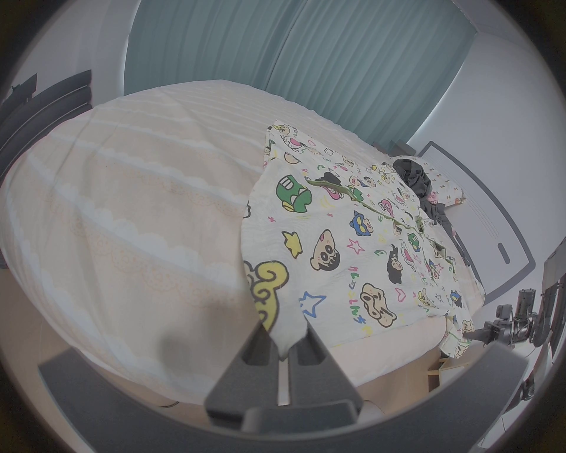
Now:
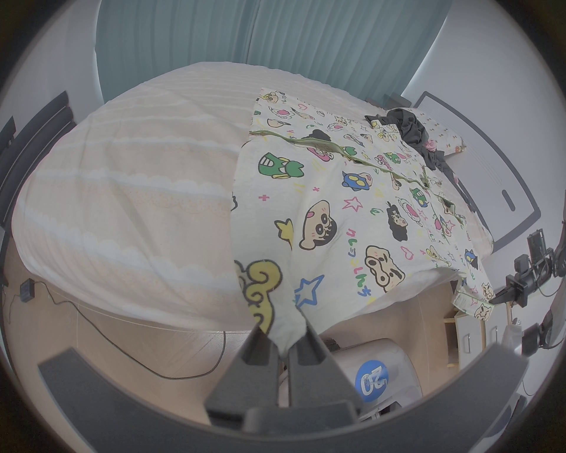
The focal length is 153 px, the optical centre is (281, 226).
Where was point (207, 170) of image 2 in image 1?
[186, 225]
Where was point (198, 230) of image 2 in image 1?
[162, 317]
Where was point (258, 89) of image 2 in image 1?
[271, 120]
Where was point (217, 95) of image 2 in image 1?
[225, 119]
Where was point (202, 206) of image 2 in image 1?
[171, 282]
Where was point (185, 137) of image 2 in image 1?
[172, 168]
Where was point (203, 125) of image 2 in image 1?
[198, 154]
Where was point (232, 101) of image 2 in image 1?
[239, 129]
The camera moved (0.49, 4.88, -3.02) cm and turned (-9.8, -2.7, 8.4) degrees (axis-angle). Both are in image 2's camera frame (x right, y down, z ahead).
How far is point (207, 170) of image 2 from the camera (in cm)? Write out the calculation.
In image 1: (186, 225)
Lens distortion: too large to triangulate
Depth by eye ≈ 14.3 cm
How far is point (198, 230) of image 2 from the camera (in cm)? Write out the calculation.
In image 1: (162, 317)
Lens distortion: too large to triangulate
Depth by eye ≈ 11.2 cm
